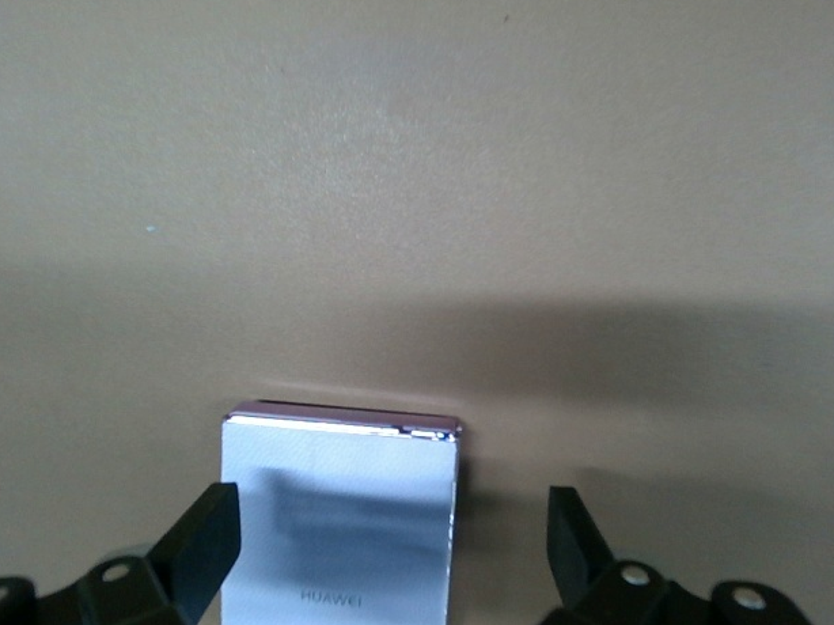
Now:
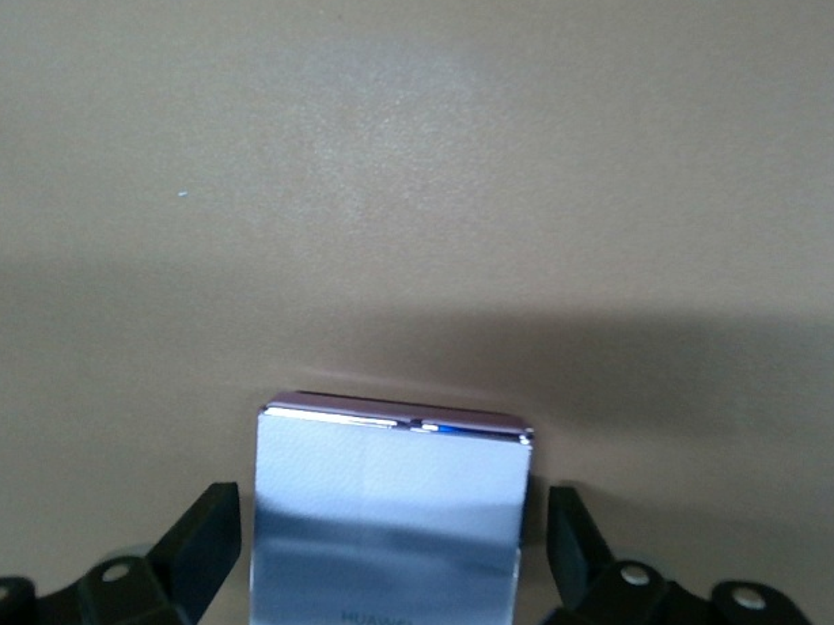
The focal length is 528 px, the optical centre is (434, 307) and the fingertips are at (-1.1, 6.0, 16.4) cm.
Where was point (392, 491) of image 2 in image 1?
[339, 486]
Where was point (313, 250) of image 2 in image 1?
[288, 255]
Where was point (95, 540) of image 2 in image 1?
[85, 539]
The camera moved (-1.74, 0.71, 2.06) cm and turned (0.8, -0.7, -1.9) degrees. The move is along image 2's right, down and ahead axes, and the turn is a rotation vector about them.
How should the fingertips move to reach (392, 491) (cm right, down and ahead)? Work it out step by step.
Same point in image 1: (339, 486)
Lens distortion: small
Corrected for the turn = (339, 486) rotated by (-0.8, 0.7, 1.9) degrees = (339, 491)
Shift in x = 339 - 392 = -53 px
Pixels from centre = 339 - 434 = -95 px
Depth = (focal length × move right - pixels from centre × move ahead) / shift = (528 × (-1.74) - (-95) × 2.06) / (-53) = (-918.72 - (-195.7)) / (-53) = -723.02 / (-53) = 13.6 cm
Right of the camera = (x - centre x) × depth / focal length = (392 - 434) × 13.6 / 528 = -1.1 cm
Down from the camera = (y - centre y) × depth / focal length = (491 - 307) × 13.6 / 528 = 4.7 cm
From the fingertips = (right, down, depth) - fingertips = (-1.1, 4.7, 13.6) - (-1.1, 6.0, 16.4) = (0.0, -1.3, -2.8) cm
Would closing now pinch that exact spot? maybe
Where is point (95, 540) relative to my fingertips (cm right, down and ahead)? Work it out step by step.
Same point in image 1: (85, 539)
Lens distortion: small, but the parallax is too slight for a reliable depth
Depth by eye ≈ 17.0 cm
Right of the camera ≈ -11.1 cm
Down from the camera ≈ 7.6 cm
From the fingertips = (right, down, depth) - fingertips = (-11.1, 7.6, 17.0) - (-1.1, 6.0, 16.4) = (-10.0, 1.6, 0.6) cm
Would closing now pinch that exact spot? no
